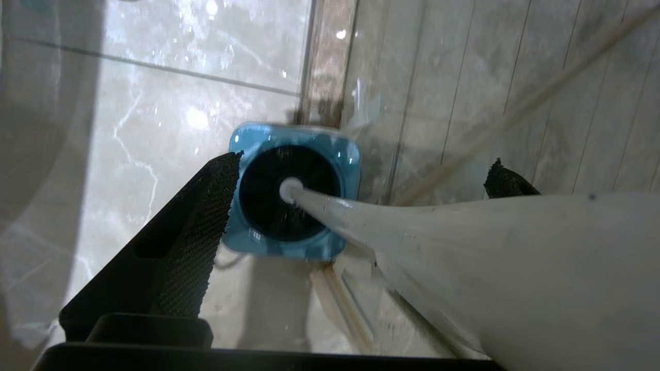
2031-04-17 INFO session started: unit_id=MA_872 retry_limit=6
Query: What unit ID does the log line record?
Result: The unit ID recorded is MA_872.
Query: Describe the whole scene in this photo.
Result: The camera looks down past dark gripper jaws at a shiny tiled floor with pale marble-like patterns. A long white object, wide near the camera and narrow at its far end, points down toward a squarish blue container with a round dark opening. Part of the floor on the right has thin parallel lines like planks, and bright reflections show on the tiles.
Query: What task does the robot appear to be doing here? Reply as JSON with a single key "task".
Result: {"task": "placing a long white object into a blue holder or lifting it out"}
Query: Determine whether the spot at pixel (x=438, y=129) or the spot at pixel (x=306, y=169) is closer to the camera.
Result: The spot at pixel (x=306, y=169).
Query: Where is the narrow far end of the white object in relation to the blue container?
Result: It is in or directly above the dark round opening of the blue container.
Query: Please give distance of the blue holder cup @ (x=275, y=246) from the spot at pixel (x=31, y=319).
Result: 35.2 cm.
